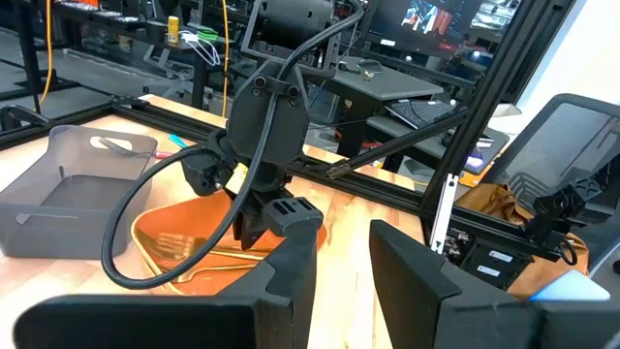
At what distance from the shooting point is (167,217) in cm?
36.9

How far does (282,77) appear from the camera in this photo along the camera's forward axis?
22.9cm

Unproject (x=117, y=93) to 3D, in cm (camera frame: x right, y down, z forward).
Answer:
(-184.5, -79.4, 293.7)

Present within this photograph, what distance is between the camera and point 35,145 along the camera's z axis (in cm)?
52.6

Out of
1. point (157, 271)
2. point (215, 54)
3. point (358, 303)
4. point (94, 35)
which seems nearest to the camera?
point (157, 271)

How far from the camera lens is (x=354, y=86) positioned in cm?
97.1

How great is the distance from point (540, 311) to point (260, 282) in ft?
0.151

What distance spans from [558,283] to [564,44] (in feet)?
10.844

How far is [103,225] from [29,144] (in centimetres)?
33.2

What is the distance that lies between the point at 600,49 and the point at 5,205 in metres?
3.895

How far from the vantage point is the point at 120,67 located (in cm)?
352.7

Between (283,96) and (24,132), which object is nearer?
(283,96)

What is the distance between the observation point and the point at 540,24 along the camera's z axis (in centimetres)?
47.3

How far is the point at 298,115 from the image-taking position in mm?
237

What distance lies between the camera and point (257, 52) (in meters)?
0.266

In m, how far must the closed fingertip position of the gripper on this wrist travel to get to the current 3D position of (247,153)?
0.159

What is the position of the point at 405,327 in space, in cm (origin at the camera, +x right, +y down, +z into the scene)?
(2.2, 3.6, 7.5)

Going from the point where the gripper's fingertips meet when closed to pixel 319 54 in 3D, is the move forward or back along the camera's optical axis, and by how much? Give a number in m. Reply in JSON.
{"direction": "forward", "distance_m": 0.163}

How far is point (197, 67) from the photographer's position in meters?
2.208

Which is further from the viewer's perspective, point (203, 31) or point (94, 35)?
point (94, 35)

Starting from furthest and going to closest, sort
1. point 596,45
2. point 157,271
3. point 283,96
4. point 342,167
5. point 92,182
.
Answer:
point 596,45, point 342,167, point 92,182, point 157,271, point 283,96

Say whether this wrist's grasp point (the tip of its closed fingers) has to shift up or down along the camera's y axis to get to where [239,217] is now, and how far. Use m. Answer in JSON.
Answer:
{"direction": "down", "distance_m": 0.027}

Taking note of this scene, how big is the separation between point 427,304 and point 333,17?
0.281 m

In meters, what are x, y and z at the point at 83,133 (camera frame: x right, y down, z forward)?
(-0.346, -0.067, 0.468)

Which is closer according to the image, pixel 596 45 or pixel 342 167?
pixel 342 167

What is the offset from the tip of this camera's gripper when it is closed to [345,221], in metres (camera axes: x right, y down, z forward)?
(0.049, 0.061, 0.464)

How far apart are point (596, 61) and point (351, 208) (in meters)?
3.412
